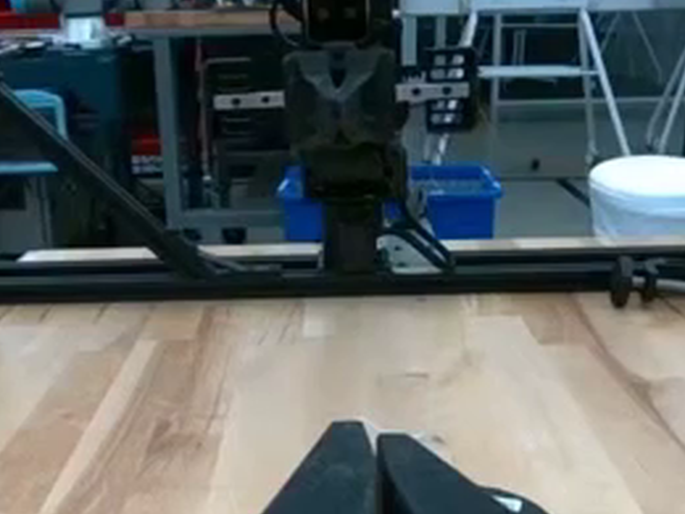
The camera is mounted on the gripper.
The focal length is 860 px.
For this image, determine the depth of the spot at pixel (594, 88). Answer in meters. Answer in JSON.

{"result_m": 5.05}

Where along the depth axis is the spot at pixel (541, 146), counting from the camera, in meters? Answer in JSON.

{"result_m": 5.14}

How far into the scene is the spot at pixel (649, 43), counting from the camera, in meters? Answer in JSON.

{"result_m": 4.89}

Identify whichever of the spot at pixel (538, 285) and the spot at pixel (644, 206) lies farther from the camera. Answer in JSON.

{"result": "spot at pixel (644, 206)"}

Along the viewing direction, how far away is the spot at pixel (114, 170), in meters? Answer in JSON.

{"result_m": 2.54}

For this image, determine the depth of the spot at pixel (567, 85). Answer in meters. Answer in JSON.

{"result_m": 5.11}

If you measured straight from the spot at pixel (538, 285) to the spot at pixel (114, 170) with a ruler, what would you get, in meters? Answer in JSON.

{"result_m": 1.99}

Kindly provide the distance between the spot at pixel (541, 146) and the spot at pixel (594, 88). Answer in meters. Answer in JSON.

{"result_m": 0.43}

